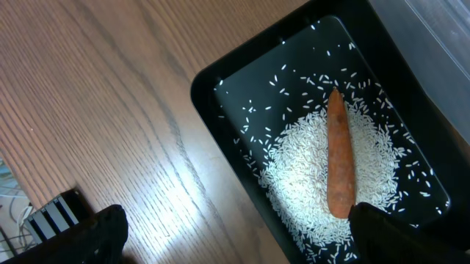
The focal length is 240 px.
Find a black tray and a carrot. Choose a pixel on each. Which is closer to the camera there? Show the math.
Black tray: pixel (247, 85), depth ≈ 26.1 cm
Carrot: pixel (341, 177), depth ≈ 23.3 cm
Comparison: 23.3 < 26.1
Closer: carrot
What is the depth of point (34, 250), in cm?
6.1
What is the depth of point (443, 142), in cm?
22.7
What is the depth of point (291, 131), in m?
0.258
